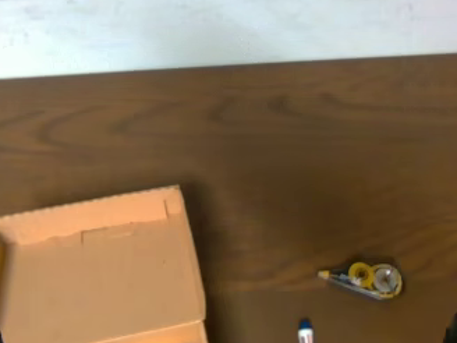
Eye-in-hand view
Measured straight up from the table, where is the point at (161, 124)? It's 0.000 m up.
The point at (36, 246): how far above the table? Its height is 0.066 m.
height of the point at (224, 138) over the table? Its height is 0.000 m.
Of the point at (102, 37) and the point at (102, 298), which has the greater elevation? It's the point at (102, 298).
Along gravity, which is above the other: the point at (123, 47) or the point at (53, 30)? It's the point at (53, 30).
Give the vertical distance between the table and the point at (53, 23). It's 0.095 m up.
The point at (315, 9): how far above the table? It's 0.096 m up.
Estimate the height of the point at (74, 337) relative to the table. It's 0.096 m up.
